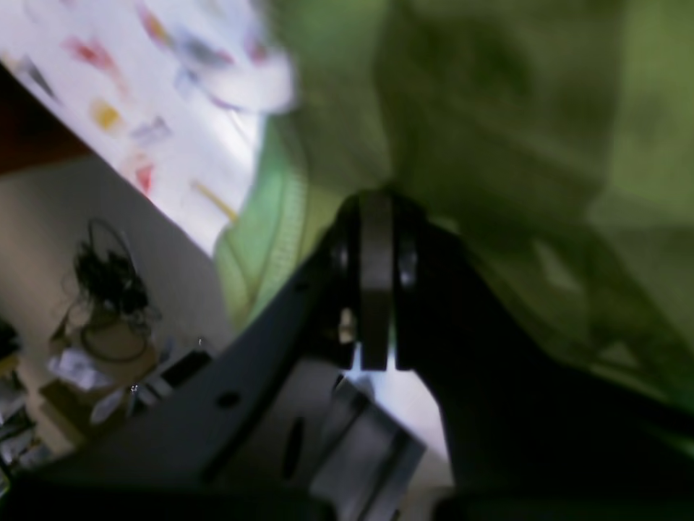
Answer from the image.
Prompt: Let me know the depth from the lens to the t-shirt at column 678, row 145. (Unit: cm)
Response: 8.0 cm

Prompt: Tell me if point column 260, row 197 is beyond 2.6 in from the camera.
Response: yes

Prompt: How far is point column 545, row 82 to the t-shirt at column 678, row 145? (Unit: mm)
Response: 32 mm

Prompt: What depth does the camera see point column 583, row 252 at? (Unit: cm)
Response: 9.2 cm

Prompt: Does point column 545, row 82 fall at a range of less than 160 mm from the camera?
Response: yes

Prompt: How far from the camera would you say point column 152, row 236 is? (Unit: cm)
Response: 158.4 cm

